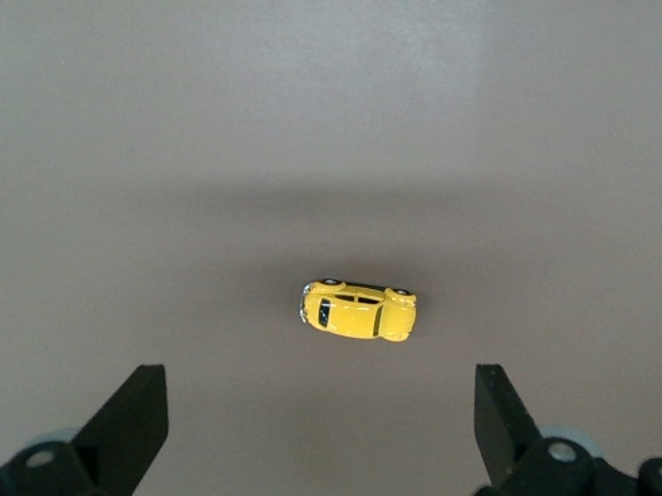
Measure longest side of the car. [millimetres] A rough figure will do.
Roughly 108 mm.
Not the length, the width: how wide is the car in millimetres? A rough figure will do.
Roughly 49 mm.
